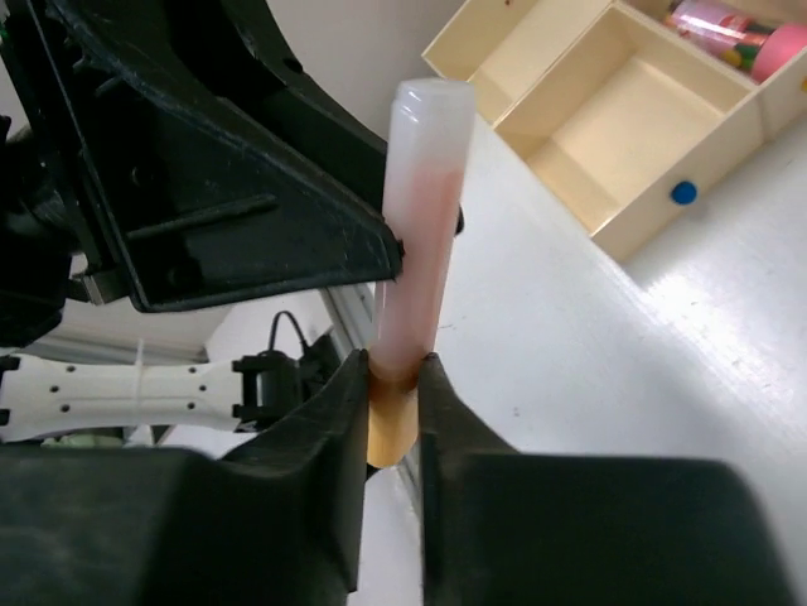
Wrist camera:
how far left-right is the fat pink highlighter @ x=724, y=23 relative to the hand 25.0 centimetres right
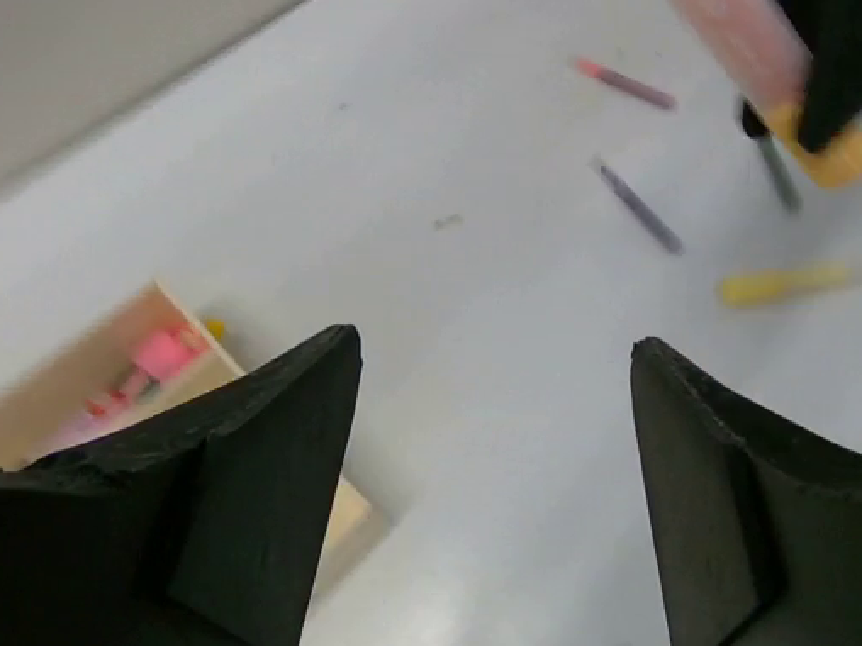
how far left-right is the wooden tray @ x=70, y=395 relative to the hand 29.5 centimetres left
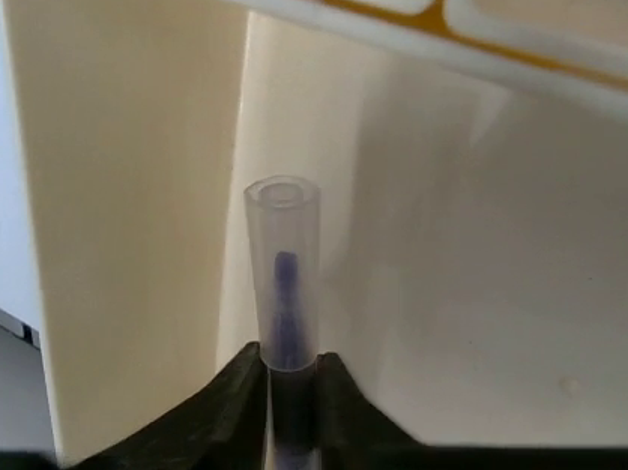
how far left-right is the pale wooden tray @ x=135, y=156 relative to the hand 3.5 centimetres left
